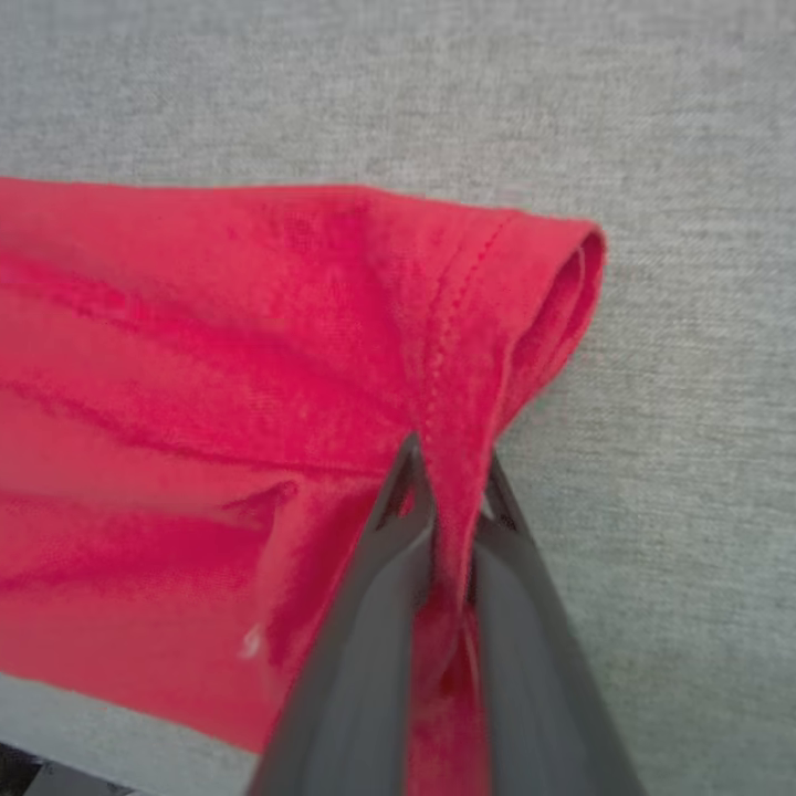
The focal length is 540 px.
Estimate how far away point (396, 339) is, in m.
0.107
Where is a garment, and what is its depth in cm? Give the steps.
Position in the image: (103, 377)
Edge pixels: (88, 694), (164, 189)
Apparent span = √((164 - 88)² + (694 - 189)²) = 511 px
Real span ≈ 12.5 cm
Distance = focal length × real span / apparent span = 540 × 12.5 / 511 = 13.2 cm
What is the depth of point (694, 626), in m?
0.106
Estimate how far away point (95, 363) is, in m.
0.129
